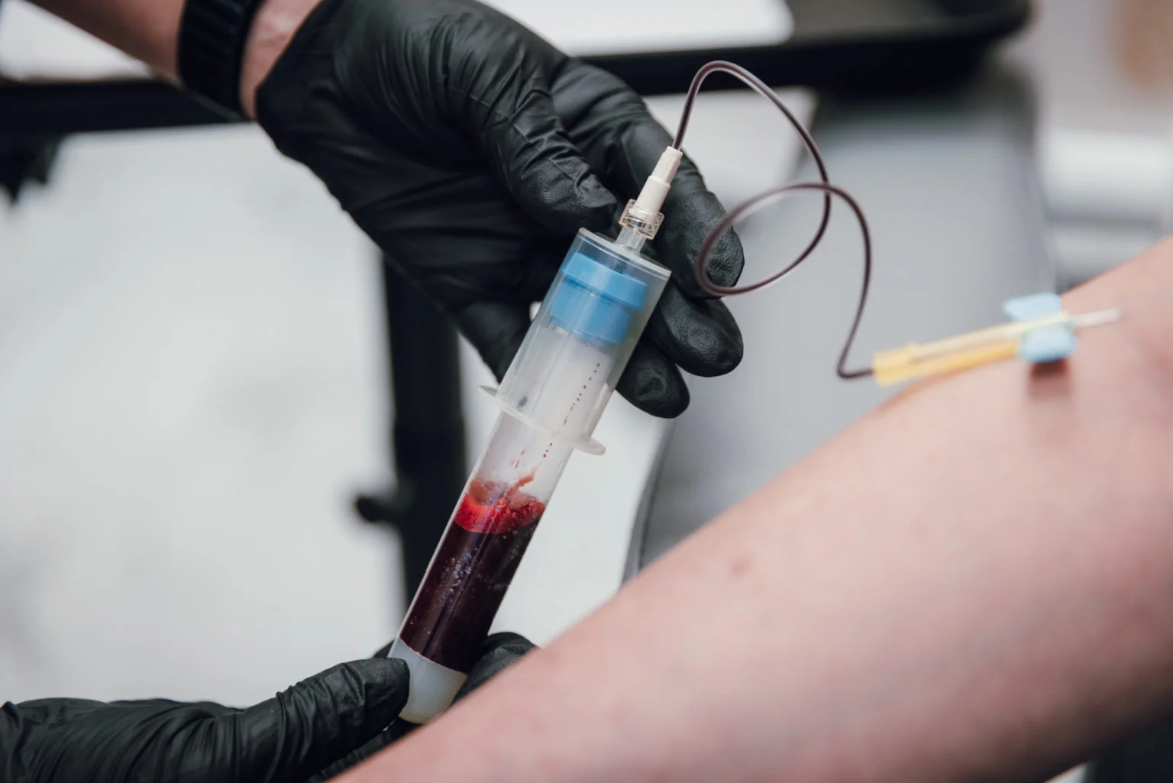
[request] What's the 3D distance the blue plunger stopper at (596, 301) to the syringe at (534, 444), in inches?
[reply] 1.8
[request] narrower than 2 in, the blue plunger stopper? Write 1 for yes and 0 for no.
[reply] 1
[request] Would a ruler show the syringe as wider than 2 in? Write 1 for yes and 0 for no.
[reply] 0
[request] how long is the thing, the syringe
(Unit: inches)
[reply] 6.8
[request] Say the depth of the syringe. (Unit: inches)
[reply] 13.1
